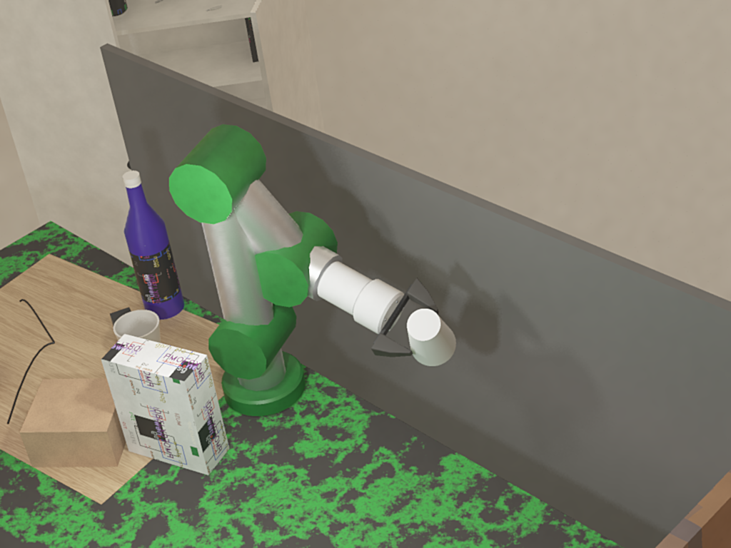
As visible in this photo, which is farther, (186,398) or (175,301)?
(175,301)

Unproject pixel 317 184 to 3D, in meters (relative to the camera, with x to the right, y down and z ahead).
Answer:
(-0.089, -0.166, 2.507)

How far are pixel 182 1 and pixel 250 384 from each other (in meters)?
1.773

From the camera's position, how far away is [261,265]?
2169mm

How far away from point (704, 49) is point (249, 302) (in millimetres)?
3092

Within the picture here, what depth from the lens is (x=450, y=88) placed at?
4812 mm

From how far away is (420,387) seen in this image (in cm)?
261.1

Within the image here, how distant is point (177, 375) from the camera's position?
210.0 centimetres

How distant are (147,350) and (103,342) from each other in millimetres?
390

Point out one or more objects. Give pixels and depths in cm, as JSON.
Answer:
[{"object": "box", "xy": [73, 424], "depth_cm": 222.4}]

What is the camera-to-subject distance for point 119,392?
2.188 metres

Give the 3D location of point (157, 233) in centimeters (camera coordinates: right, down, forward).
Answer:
(-37.7, -7.3, 245.6)

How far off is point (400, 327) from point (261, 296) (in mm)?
424

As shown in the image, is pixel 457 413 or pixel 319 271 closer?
pixel 319 271

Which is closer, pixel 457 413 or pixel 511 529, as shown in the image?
pixel 511 529

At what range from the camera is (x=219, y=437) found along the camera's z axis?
87.36 inches

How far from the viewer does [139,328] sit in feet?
8.076

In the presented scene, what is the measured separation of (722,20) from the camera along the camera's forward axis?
4.984 m
